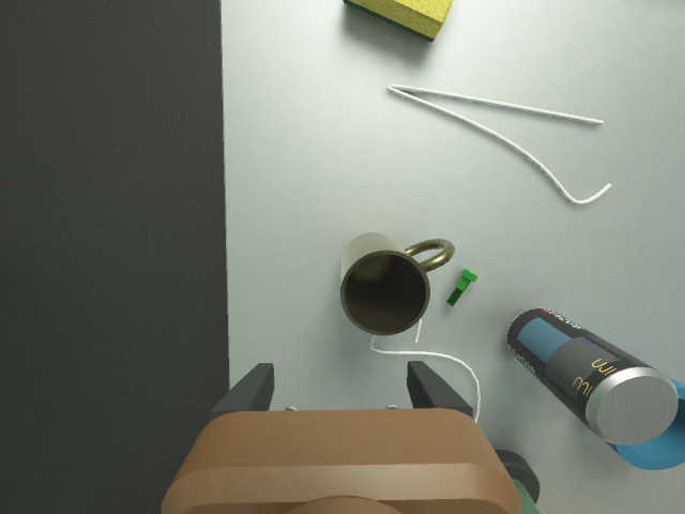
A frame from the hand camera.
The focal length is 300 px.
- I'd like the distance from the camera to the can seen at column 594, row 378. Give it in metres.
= 0.225
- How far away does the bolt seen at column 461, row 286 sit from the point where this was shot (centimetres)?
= 31.4
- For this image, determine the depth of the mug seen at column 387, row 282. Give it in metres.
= 0.322
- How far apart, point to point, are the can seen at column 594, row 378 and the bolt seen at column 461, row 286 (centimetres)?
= 12.5
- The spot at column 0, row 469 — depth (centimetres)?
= 119.0
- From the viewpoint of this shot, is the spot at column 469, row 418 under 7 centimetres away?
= no
